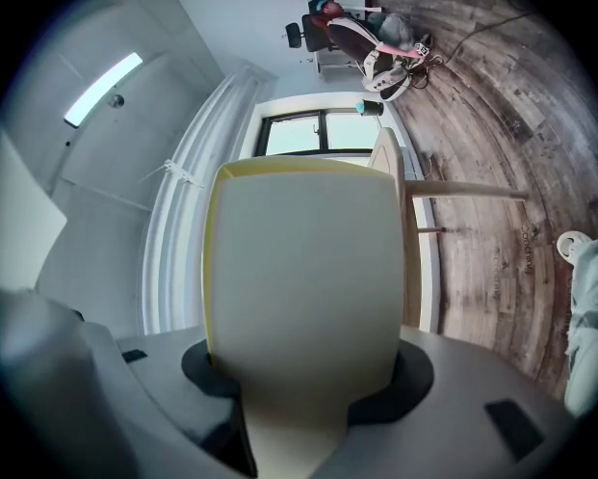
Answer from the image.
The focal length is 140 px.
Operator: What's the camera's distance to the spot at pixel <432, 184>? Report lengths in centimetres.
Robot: Roughly 28.9 cm.
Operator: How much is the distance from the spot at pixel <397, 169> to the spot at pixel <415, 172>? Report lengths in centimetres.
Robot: Roughly 118.7 cm.
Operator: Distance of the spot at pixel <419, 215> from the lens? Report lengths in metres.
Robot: Roughly 1.009 m.
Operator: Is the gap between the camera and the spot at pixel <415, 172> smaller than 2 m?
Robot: Yep.
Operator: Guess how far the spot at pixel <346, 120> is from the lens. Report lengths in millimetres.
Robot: Roughly 1633 mm.
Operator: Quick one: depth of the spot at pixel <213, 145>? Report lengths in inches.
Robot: Roughly 49.5 in.
